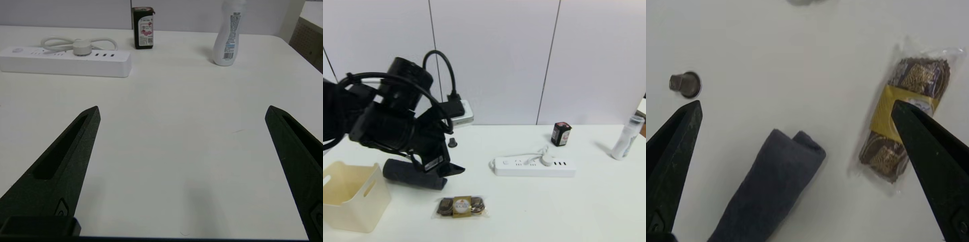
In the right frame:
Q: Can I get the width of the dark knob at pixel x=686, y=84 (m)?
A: About 0.038 m.
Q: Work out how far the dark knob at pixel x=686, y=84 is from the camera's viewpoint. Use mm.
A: That's 322 mm.
